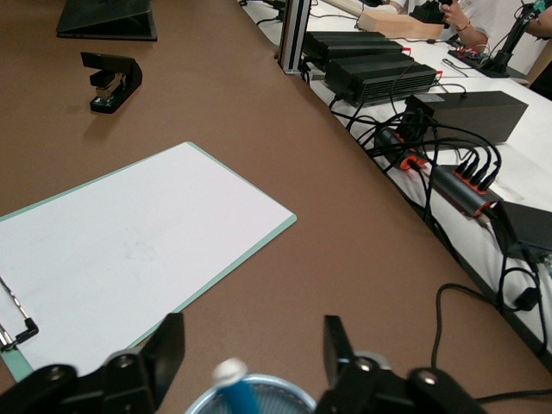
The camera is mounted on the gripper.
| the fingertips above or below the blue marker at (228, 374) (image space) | above |
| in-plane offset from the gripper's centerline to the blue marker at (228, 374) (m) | left 0.017 and down 0.039 |
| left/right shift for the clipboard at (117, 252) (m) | left 0.157 |
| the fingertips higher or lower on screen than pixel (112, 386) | higher |
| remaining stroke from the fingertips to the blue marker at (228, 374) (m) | 0.023 |
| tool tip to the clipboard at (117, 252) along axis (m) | 0.189 |
